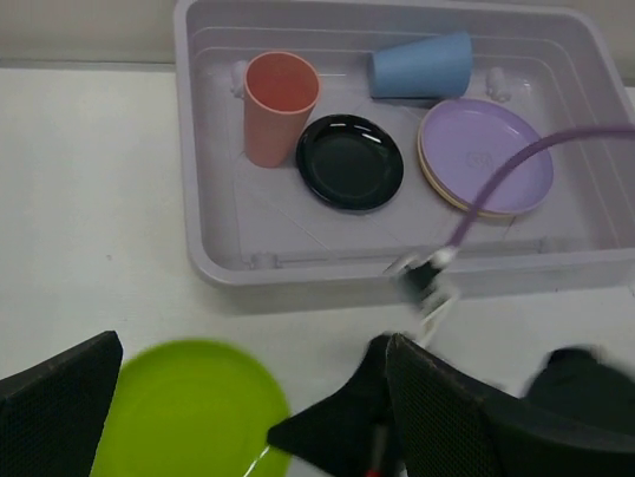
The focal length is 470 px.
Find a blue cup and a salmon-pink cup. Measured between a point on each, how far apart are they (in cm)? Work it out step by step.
Blue cup: at (430, 67), depth ≈ 63.1 cm
Salmon-pink cup: at (283, 87), depth ≈ 55.5 cm
Offset across the image ≈ 21.2 cm
Depth offset = 63.1 − 55.5 = 7.6 cm
Straight-line distance = √(offset across the image² + depth offset²) = √(21.2² + 7.6²) = 22.5 cm
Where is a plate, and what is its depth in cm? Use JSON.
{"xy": [470, 136], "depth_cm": 69.2}
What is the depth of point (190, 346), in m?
0.462
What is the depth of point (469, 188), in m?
0.661
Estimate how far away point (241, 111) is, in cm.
65.0
